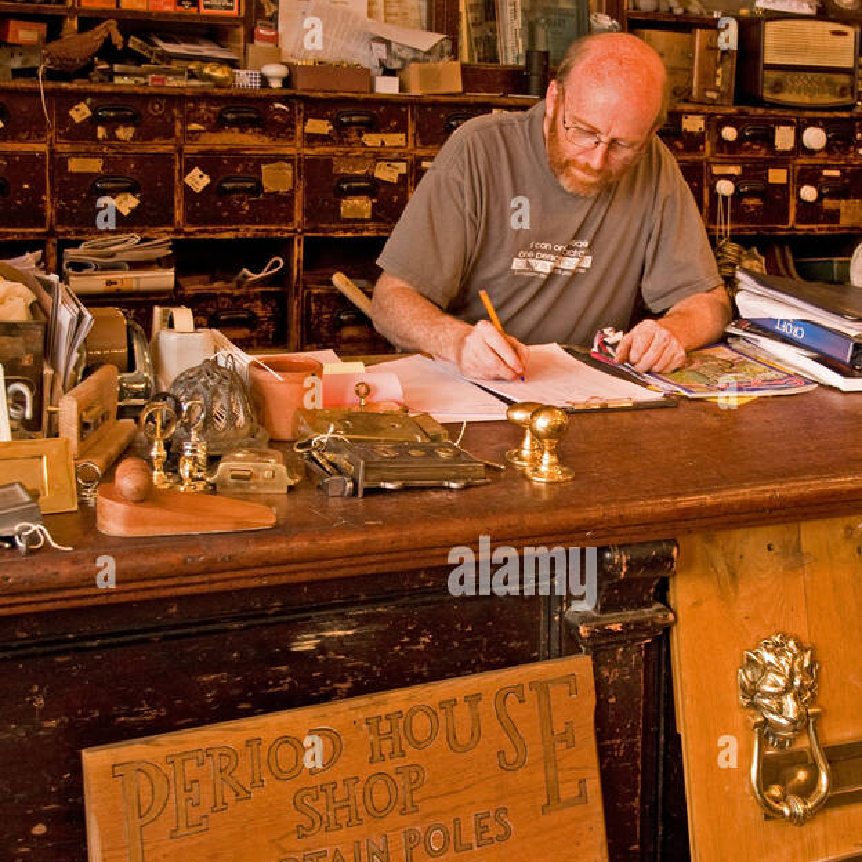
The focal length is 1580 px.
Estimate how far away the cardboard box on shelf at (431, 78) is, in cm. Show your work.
Opposite edges: (399, 80), (462, 76)
True span ≈ 17.6 cm
Apparent span = √((462 - 399)² + (80 - 76)²) = 63 px
Distance = focal length × true span / apparent span = 1580 × 17.6 / 63 = 441.4 cm
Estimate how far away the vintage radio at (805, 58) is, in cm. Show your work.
Opposite edges: (737, 63), (858, 63)
True span ≈ 38.1 cm
Apparent span = 858 - 737 = 121 px
Distance = focal length × true span / apparent span = 1580 × 38.1 / 121 = 497.5 cm
